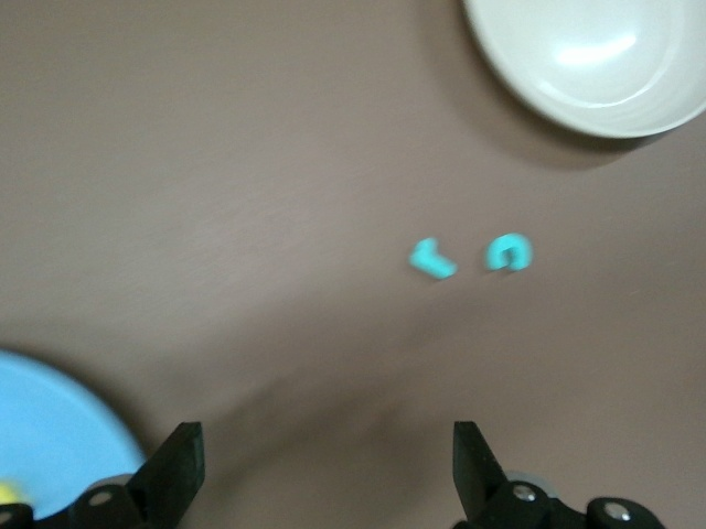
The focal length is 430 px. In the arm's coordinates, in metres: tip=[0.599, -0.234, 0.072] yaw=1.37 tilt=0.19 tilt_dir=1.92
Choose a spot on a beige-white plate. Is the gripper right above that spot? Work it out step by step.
Beige-white plate: at (584, 66)
Where the gripper would land: (315, 379)
Gap right in the picture ~ 0.179 m
Gap up in the picture ~ 0.195 m
Picture right, in the arm's axes = (cos(yaw), sin(yaw)) = (cos(1.37), sin(1.37)) = (0.199, 0.980)
Picture up, in the arm's axes = (-sin(yaw), cos(yaw)) = (-0.980, 0.199)
Move = gap right * picture right + gap up * picture up = 0.179 * (0.199, 0.980) + 0.195 * (-0.980, 0.199) = (-0.155, 0.214) m
Goal = tip + move = (0.599, -0.234) + (-0.155, 0.214) = (0.444, -0.020) m
Distance to move = sqrt((-0.155)**2 + 0.214**2) = 0.264 m
Lined up (within 0.02 m)? 0.264 >= 0.02, so no
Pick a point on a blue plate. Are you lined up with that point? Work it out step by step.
Blue plate: at (55, 435)
Where the gripper would land: (315, 379)
Gap right in the picture ~ -0.133 m
Gap up in the picture ~ -0.019 m
Picture right, in the arm's axes = (cos(yaw), sin(yaw)) = (cos(1.37), sin(1.37)) = (0.199, 0.980)
Picture up, in the arm's axes = (-sin(yaw), cos(yaw)) = (-0.980, 0.199)
Move = gap right * picture right + gap up * picture up = -0.133 * (0.199, 0.980) + (-0.019) * (-0.980, 0.199) = (-0.008, -0.134) m
Goal = tip + move = (0.599, -0.234) + (-0.008, -0.134) = (0.591, -0.368) m
Distance to move = sqrt((-0.008)**2 + (-0.134)**2) = 0.134 m
Lined up (within 0.02 m)? 0.134 >= 0.02, so no
